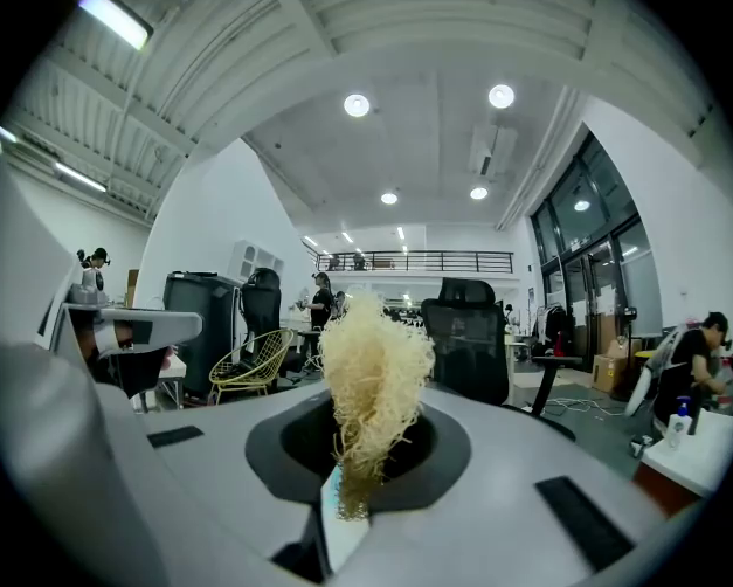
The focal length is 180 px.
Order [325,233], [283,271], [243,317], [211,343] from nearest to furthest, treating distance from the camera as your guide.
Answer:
[211,343] → [243,317] → [283,271] → [325,233]

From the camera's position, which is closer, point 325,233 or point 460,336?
point 460,336

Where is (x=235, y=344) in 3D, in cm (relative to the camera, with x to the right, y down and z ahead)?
(-116.4, 45.8, 133.3)

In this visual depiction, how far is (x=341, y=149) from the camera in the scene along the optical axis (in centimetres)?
439.6

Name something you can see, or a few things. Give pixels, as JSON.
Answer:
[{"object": "sponge", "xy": [373, 361]}]

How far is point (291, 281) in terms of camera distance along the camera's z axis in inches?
152.09

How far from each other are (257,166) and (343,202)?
4.44 meters

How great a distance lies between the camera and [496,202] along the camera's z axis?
16.136 ft

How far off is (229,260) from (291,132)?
14.228 feet

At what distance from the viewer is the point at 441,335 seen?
84.9 cm

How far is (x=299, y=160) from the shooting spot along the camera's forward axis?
188.84 inches

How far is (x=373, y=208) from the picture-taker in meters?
6.42

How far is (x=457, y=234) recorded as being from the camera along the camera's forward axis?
5.78 metres

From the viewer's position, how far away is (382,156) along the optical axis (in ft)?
14.84

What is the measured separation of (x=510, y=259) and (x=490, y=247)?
0.79 m

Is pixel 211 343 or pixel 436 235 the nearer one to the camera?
pixel 211 343

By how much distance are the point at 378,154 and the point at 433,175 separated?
74.62 inches

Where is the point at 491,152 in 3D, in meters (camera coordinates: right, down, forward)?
(3.053, -3.414, 3.050)
